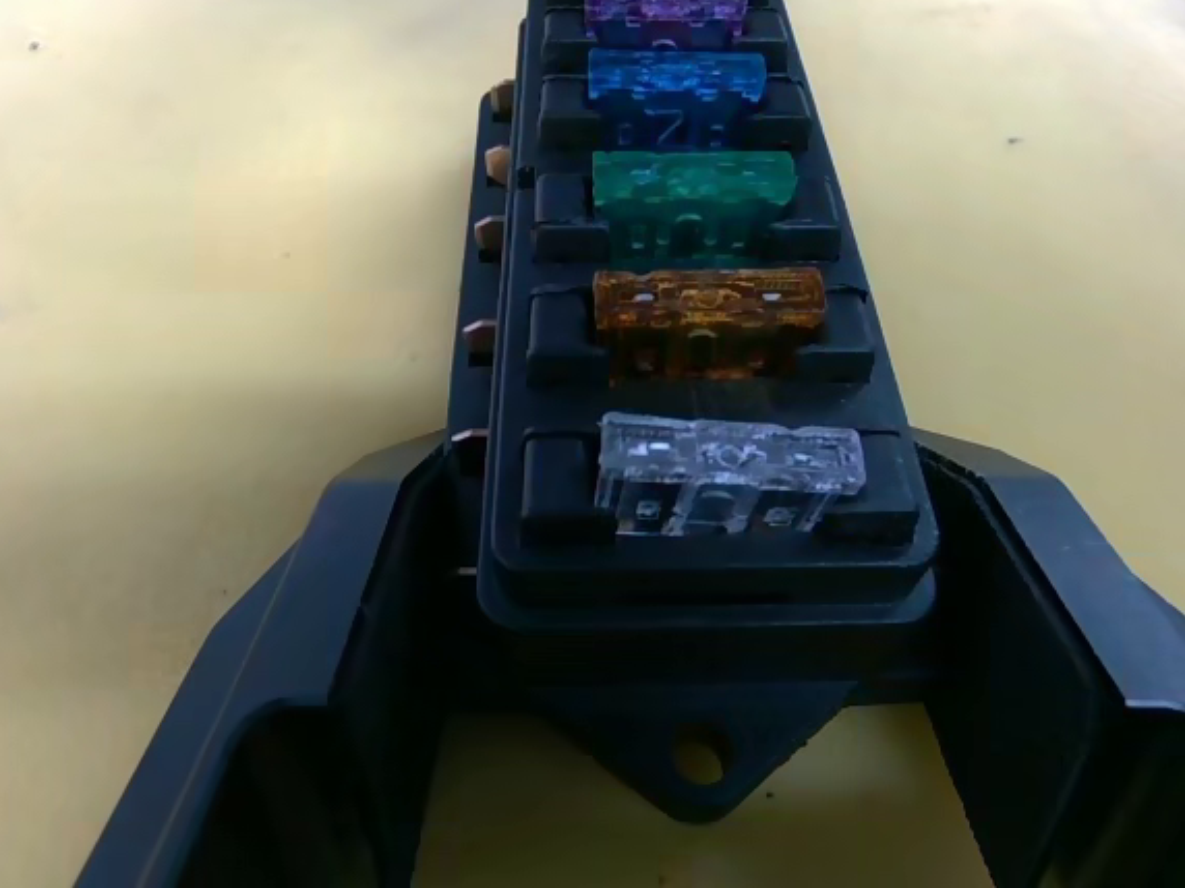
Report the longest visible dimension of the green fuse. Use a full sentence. The length of the green fuse is about 20 mm.
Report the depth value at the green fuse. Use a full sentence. The green fuse has a depth from the camera of 90 mm.
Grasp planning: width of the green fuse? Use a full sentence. The width across the green fuse works out to 11 mm.
